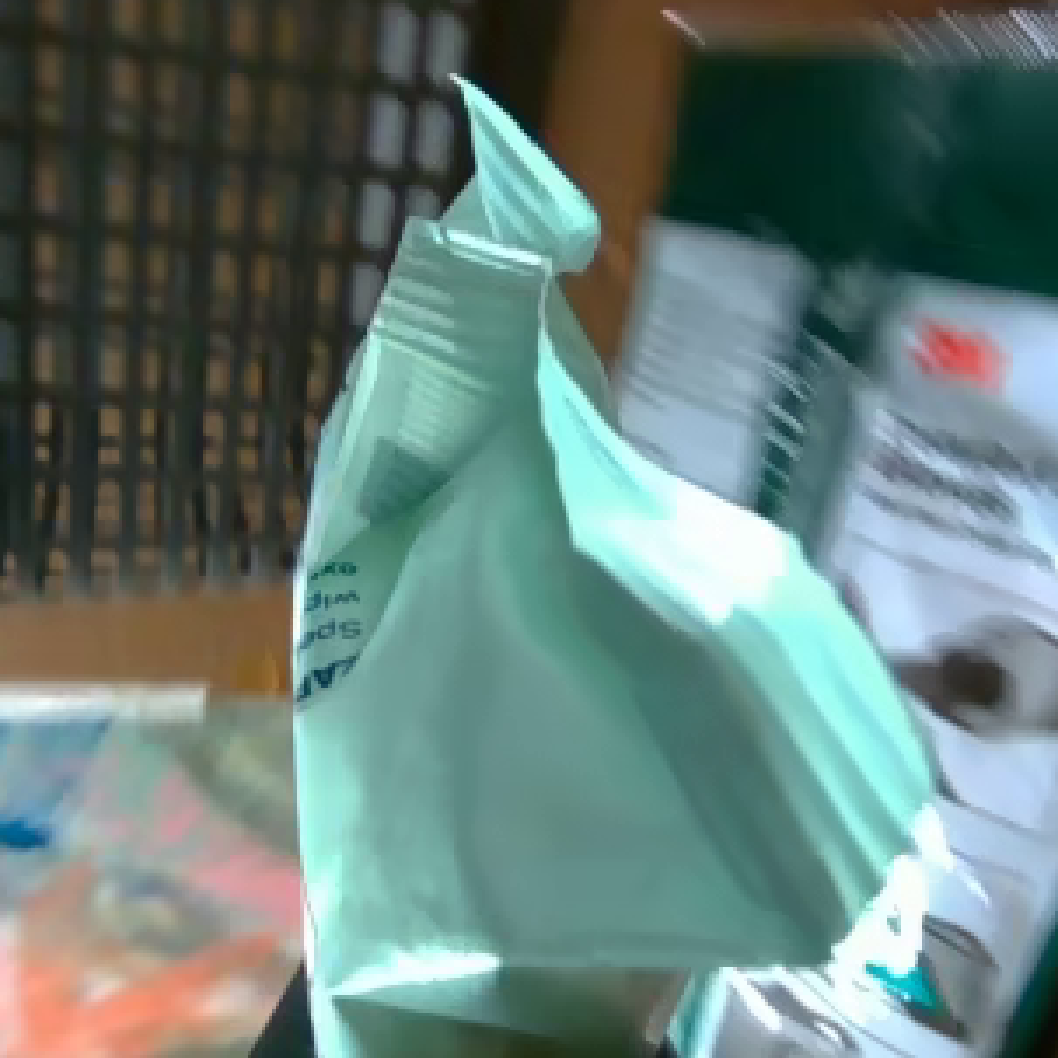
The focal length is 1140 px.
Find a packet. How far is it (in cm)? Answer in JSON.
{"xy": [612, 766], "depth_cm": 7.2}
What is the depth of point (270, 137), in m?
0.48
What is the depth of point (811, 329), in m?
0.21
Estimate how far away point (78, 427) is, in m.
0.51
